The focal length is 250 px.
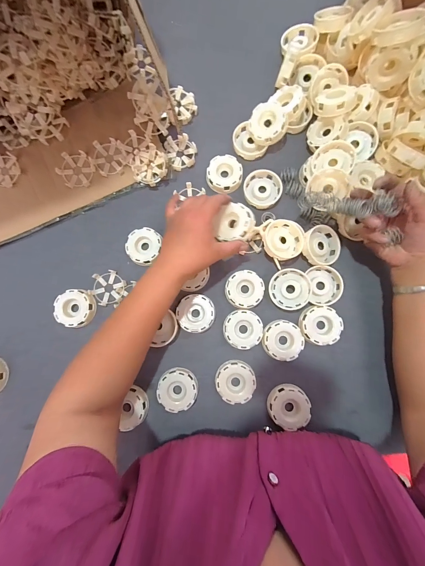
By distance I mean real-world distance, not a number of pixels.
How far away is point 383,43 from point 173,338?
1.836 ft

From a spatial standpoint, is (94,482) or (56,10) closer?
(94,482)

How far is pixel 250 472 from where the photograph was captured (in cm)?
26.9

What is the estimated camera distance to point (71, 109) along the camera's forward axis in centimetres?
45.7

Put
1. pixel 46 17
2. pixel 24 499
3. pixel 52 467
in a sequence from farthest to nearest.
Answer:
pixel 46 17 → pixel 52 467 → pixel 24 499

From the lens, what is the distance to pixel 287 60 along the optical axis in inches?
16.80

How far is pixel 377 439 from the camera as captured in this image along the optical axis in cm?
39.3

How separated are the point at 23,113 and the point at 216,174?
0.339 meters

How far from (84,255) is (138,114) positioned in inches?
10.73

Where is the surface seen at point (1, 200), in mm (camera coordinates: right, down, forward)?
(-386, -151, 451)

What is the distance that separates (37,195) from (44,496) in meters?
0.454

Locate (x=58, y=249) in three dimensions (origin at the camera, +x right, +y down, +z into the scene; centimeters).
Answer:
(-29.9, -6.6, 47.9)

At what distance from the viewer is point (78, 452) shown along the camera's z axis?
25.0cm

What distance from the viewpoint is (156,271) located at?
33.2 cm

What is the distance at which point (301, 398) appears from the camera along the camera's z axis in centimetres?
39.3

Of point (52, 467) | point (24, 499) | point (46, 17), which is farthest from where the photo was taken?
point (46, 17)

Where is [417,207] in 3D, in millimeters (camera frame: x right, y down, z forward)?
(255, -94, 307)

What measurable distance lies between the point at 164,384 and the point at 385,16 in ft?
2.205

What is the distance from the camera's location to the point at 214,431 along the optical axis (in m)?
0.407

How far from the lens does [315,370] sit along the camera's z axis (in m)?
0.419

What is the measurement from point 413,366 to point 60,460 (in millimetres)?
454

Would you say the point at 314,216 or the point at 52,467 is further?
the point at 314,216

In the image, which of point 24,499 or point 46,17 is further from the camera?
point 46,17
